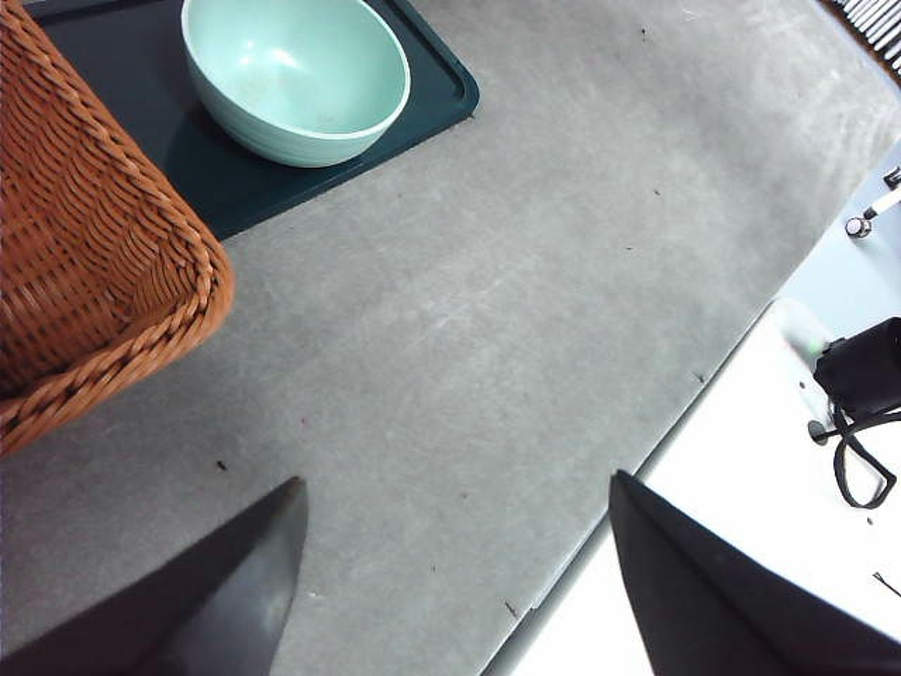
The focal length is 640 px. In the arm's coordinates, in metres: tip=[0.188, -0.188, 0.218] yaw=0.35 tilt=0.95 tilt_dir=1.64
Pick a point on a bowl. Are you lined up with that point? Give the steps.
Bowl: at (304, 78)
Where the gripper would land, going straight down: (299, 623)
Gap right in the picture ≈ -0.041 m
Gap up in the picture ≈ 0.305 m
Picture right, in the arm's axes = (cos(yaw), sin(yaw)) = (cos(0.35), sin(0.35)) = (0.939, 0.343)
Picture up, in the arm's axes = (-sin(yaw), cos(yaw)) = (-0.343, 0.939)
Move = gap right × picture right + gap up × picture up = -0.041 × (0.939, 0.343) + 0.305 × (-0.343, 0.939) = (-0.143, 0.272) m
Target = tip + move = (0.188, -0.188) + (-0.143, 0.272) = (0.045, 0.084) m
Distance to move = √((-0.143)² + 0.272²) = 0.307 m
Lined up (within 0.02 m)? 0.307 ≥ 0.02, so no
